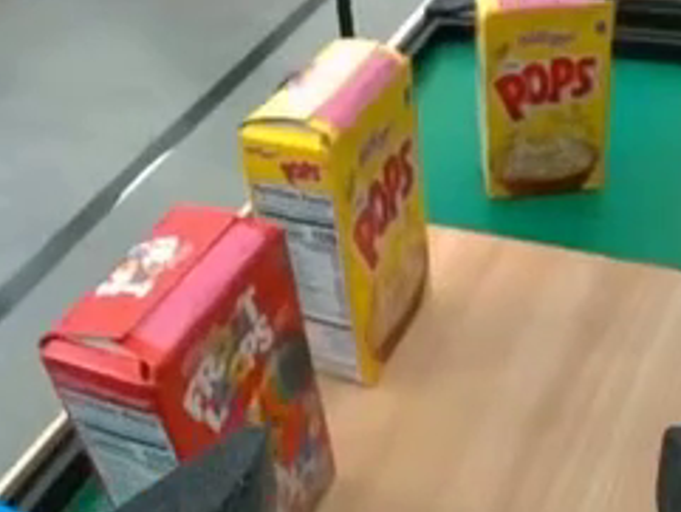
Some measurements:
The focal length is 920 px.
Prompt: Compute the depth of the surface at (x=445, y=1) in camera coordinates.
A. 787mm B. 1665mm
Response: A

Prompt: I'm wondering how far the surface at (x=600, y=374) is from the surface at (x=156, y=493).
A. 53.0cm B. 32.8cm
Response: B

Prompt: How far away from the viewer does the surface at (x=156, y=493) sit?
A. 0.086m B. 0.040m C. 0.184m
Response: A

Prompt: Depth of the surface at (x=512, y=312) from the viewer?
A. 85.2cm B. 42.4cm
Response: B

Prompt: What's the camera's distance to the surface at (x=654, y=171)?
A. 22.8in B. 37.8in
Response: A

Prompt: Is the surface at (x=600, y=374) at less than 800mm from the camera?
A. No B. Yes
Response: B

